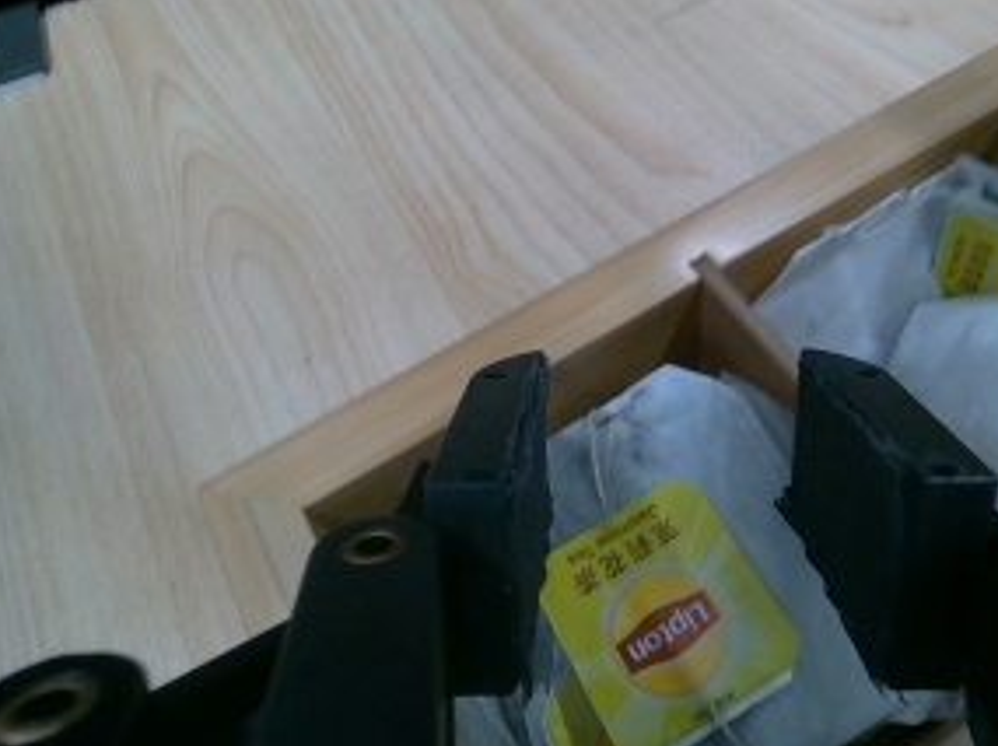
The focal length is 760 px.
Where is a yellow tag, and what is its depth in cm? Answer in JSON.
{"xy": [674, 628], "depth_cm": 10.1}
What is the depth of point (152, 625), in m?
0.171
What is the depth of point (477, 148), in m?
0.239
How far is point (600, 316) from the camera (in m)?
0.114
